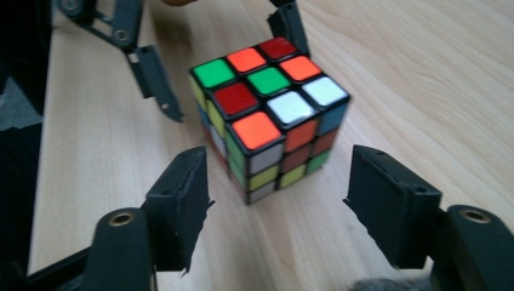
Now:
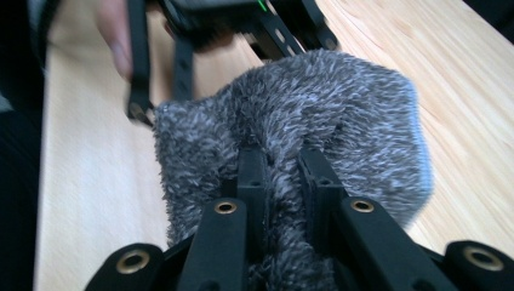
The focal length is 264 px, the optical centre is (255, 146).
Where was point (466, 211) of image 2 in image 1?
out of view
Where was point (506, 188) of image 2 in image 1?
out of view
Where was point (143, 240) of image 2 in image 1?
hidden
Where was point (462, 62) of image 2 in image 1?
out of view
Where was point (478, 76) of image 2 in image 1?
out of view
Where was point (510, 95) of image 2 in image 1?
out of view
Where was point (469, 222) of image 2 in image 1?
out of view
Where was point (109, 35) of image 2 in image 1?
out of view
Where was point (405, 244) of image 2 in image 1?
on the gripper
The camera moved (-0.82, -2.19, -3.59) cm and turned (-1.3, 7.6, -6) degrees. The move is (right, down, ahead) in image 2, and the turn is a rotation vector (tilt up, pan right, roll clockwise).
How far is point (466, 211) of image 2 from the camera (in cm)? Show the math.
Match in image 1: out of view, so can't triangulate
Depth by eye ≈ 22.3 cm
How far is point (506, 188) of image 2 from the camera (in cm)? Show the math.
Match in image 1: out of view, so can't triangulate
Depth by eye ≈ 24.5 cm
